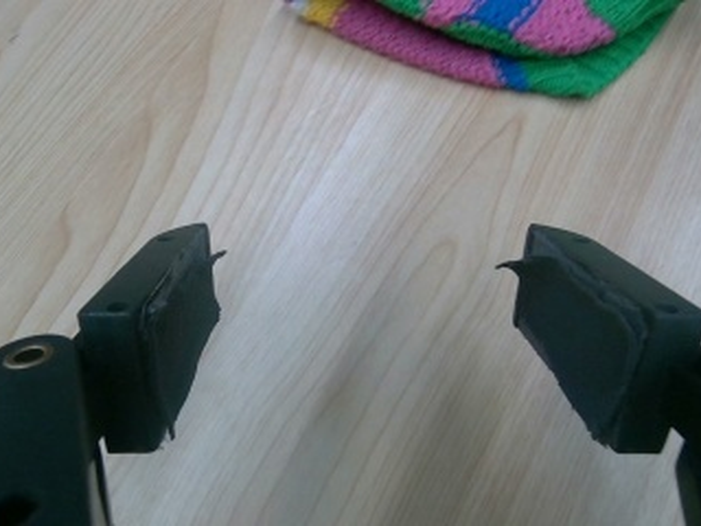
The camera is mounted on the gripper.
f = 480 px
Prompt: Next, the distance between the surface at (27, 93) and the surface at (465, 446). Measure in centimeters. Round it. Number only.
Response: 23

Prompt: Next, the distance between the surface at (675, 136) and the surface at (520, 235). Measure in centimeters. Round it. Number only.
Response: 6

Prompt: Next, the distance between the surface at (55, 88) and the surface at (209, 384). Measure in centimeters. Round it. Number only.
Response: 15

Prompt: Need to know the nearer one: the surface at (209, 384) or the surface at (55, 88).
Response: surface at (209, 384)

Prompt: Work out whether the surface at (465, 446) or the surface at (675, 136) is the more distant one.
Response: surface at (675, 136)

